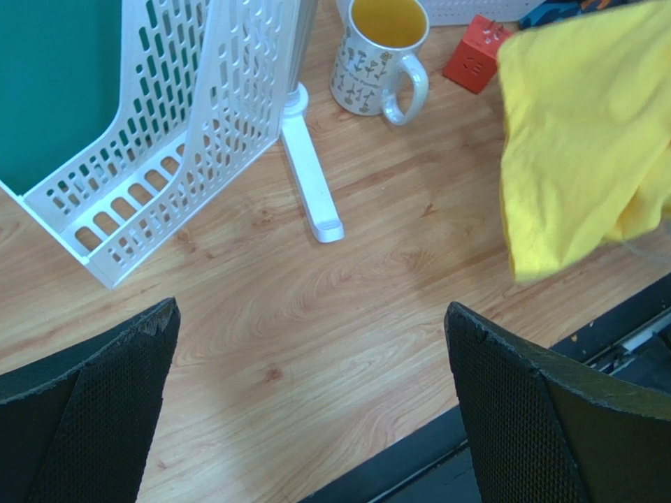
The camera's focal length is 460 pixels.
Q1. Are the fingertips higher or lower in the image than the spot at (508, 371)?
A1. higher

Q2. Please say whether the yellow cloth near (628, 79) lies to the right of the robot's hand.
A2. yes

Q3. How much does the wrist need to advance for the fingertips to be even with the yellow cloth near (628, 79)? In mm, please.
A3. 226 mm

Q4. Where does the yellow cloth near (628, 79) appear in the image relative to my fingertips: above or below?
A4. above

